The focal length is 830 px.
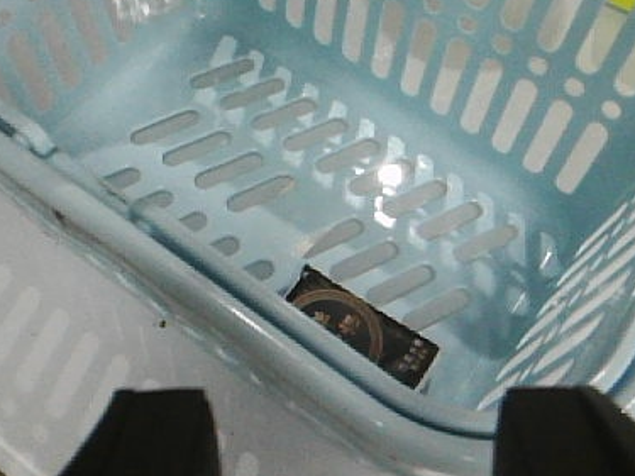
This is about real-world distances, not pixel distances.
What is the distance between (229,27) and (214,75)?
3.4cm

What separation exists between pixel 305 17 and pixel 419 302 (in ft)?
0.545

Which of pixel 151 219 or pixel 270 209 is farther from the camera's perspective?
pixel 270 209

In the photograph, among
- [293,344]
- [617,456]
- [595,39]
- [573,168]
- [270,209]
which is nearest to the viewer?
[617,456]

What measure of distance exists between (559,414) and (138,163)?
14.24 inches

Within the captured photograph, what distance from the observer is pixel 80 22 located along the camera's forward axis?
412 millimetres

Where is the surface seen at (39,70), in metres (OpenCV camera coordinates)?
(-0.134, -0.081, 0.405)

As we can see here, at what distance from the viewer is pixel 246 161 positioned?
44.4 centimetres

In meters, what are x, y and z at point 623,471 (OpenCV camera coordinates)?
(0.034, 0.026, 0.092)

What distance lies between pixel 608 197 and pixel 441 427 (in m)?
0.220

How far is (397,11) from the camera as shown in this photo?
40.4 centimetres

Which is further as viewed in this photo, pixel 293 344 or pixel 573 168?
pixel 573 168

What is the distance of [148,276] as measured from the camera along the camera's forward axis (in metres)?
0.219

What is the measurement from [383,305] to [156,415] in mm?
307

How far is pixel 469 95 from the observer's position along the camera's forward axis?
1.356 ft

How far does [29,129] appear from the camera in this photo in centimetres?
23.4

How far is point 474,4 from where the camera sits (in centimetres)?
37.0

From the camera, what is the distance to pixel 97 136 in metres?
0.446

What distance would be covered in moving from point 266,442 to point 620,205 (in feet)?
0.628

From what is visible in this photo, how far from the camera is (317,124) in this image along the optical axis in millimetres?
458

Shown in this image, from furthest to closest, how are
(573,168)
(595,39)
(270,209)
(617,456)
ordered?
(270,209)
(573,168)
(595,39)
(617,456)

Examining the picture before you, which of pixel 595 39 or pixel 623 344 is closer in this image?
pixel 623 344

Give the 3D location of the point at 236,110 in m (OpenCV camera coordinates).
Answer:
(-0.045, -0.070, 0.459)
